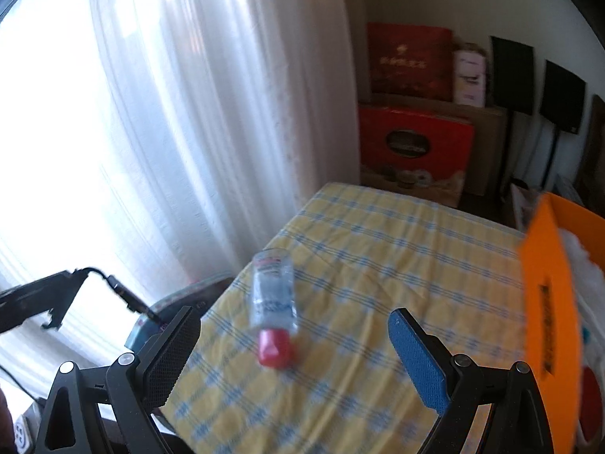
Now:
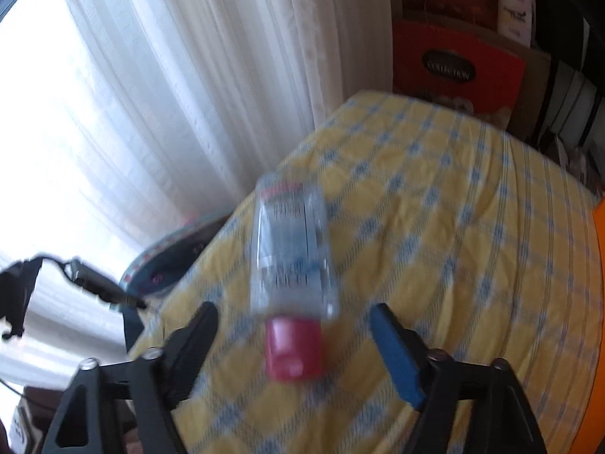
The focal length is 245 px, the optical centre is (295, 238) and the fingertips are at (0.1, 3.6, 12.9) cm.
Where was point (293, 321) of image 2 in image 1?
[274, 332]
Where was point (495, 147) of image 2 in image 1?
[424, 217]
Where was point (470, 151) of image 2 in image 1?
[400, 224]
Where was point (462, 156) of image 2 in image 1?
[393, 230]
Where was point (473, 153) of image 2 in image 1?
[402, 226]
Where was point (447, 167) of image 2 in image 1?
[379, 239]
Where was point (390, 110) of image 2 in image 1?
[346, 199]
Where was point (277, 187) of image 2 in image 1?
[265, 260]
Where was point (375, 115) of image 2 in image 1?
[335, 204]
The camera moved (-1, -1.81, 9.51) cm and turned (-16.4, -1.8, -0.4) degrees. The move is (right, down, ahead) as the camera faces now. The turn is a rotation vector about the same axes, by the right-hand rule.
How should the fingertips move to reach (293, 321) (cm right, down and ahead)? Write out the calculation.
Match in image 1: (274, 332)
Lens distortion: small
Without the rotation = (274, 332) rotated by (16.4, 1.8, 0.4) degrees = (282, 257)
Shift in y = 257 − 321 = -64 px
Pixels from centre = 257 − 238 = 19 px
Depth = (focal length × move down − pixels from centre × move ahead) / shift = (245 × (-1.81) − 19 × 9.51) / (-64) = (-443.45 − 180.69) / (-64) = -624.14 / (-64) = 9.8 cm
Right of the camera = (x − centre x) × depth / focal length = (293 − 295) × 9.8 / 245 = -0.1 cm
Down from the camera = (y − centre y) × depth / focal length = (321 − 238) × 9.8 / 245 = 3.3 cm
From the fingertips = (right, down, depth) − fingertips = (-0.1, 3.3, 9.8) − (0.1, 3.6, 12.9) = (-0.2, -0.3, -3.1) cm
Between the fingers? maybe
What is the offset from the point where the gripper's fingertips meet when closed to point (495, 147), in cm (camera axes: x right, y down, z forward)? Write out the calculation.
Match in image 1: (424, 217)
Lens distortion: too large to triangulate
Estimated depth ≈ 15.0 cm
Right of the camera ≈ 17.6 cm
Down from the camera ≈ -8.1 cm
From the fingertips = (right, down, depth) − fingertips = (17.6, -8.1, 15.0) − (0.1, 3.6, 12.9) = (17.5, -11.7, 2.1) cm
Between the fingers? no
